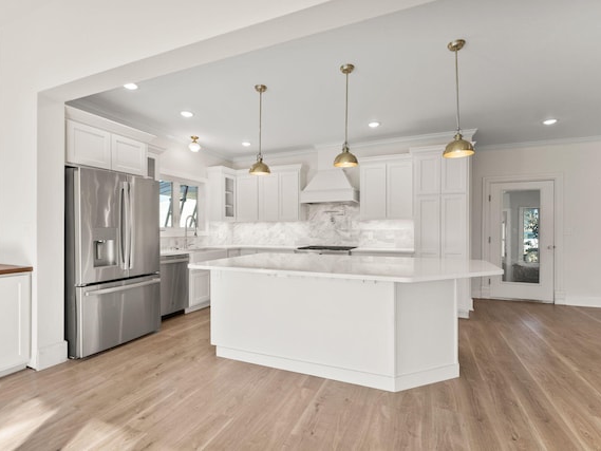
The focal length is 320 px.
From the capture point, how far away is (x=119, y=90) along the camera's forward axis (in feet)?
11.1

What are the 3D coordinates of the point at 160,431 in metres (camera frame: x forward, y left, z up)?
(1.91, 0.85, -1.24)

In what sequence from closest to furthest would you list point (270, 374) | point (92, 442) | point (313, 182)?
point (92, 442)
point (270, 374)
point (313, 182)

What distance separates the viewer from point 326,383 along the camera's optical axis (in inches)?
101

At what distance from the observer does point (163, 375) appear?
264 centimetres

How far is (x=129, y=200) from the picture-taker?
3349mm

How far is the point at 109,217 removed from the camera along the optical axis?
3155mm

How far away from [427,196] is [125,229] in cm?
401

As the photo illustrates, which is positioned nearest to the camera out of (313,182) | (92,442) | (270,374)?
(92,442)

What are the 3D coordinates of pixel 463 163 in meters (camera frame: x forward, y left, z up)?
(4.56, -2.28, 0.88)

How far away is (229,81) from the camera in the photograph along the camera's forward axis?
322 centimetres

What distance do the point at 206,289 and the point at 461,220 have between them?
12.8 ft

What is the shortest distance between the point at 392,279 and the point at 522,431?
1166mm

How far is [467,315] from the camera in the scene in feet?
14.8

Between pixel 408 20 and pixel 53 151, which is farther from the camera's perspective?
pixel 53 151

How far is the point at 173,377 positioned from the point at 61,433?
2.71 feet

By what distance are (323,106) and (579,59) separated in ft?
7.80

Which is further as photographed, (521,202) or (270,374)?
(521,202)

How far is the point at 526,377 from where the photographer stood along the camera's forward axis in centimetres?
270

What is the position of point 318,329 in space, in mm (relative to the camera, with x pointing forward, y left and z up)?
(2725, -150, -880)

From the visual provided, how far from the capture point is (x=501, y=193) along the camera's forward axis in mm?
5713

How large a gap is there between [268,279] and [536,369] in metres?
2.49

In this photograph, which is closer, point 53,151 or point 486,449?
point 486,449
